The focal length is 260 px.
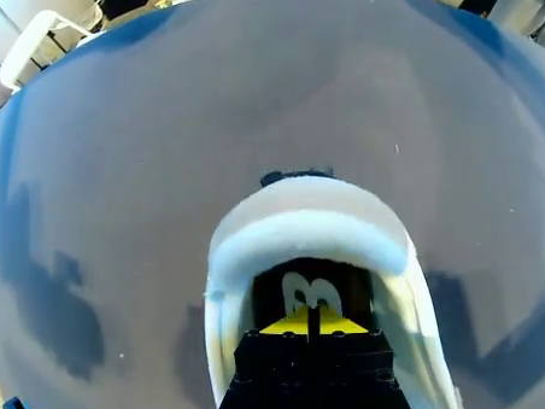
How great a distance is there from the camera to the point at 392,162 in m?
0.166

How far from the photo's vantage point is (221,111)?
0.193 m

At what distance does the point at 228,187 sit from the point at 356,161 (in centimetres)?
9.2

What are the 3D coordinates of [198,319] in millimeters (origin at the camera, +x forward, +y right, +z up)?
(163, -55, -80)

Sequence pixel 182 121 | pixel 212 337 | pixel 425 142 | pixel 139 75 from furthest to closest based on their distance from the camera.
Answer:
pixel 139 75 > pixel 182 121 > pixel 425 142 > pixel 212 337

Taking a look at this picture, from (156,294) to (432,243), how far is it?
20.5 centimetres

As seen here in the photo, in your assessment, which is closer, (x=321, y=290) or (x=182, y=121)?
(x=321, y=290)

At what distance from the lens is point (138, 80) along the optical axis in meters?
0.218

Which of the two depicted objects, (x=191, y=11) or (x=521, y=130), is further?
(x=191, y=11)

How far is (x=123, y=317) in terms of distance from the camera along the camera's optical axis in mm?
171

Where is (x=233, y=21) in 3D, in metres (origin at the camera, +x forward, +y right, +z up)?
(0.218, -0.050, 0.192)

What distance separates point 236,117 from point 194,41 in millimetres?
119

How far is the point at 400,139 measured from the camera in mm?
168

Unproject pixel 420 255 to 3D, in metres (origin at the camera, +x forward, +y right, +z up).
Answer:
(0.151, 0.100, -0.035)

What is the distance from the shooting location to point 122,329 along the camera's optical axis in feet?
0.556

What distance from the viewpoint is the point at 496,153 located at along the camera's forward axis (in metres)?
0.154

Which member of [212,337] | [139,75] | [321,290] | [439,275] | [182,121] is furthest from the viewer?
[139,75]

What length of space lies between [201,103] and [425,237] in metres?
0.202

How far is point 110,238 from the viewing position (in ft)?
0.610

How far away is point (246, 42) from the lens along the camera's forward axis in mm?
207

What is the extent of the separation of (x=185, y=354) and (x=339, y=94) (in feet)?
0.757

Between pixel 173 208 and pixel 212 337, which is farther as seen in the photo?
pixel 173 208

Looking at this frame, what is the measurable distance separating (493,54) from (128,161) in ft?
1.331
